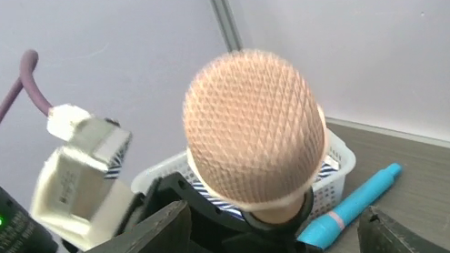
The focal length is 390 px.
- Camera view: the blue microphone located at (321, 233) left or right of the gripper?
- right
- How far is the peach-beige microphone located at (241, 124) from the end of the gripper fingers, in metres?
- 0.046 metres
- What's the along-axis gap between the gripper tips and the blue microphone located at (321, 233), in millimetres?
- 217 millimetres
